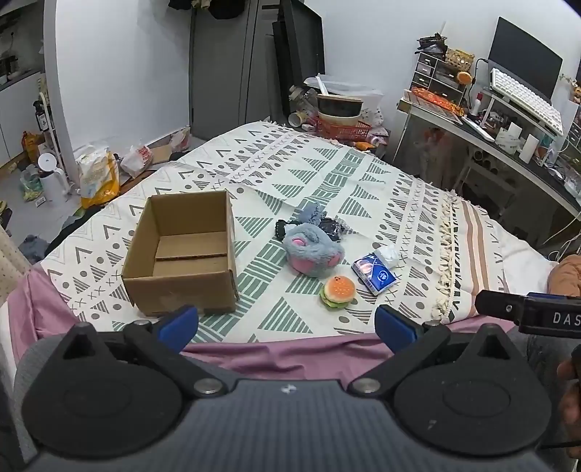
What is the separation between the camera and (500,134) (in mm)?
604

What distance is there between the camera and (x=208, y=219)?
0.499 metres

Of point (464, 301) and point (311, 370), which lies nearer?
point (311, 370)

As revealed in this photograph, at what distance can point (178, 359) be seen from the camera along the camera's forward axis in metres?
0.069

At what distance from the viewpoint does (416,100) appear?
0.736 m

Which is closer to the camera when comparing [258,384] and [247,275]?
[258,384]

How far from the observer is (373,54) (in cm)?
96.7

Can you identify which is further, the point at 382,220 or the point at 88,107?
the point at 88,107

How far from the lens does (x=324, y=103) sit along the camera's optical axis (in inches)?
32.48

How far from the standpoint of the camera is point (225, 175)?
674 mm

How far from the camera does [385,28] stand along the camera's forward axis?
2.804ft

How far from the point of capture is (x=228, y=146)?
2.523 ft

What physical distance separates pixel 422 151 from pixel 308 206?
778mm

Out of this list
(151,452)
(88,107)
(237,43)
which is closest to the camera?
(151,452)

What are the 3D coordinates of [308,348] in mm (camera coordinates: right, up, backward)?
(28, -147, -354)

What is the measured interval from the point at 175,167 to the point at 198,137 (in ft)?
4.231

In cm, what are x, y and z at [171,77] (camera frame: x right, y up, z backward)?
(-74.6, 105.2, -138.1)

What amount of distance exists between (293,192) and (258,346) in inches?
15.77

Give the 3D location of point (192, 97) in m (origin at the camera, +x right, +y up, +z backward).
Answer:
(-0.665, 1.014, -1.614)

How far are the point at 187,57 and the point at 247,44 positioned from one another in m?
0.480

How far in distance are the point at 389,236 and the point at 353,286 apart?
0.200 m

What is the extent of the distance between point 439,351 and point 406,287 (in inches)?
16.68

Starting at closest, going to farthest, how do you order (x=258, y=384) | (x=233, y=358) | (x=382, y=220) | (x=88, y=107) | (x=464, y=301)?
1. (x=258, y=384)
2. (x=233, y=358)
3. (x=464, y=301)
4. (x=382, y=220)
5. (x=88, y=107)
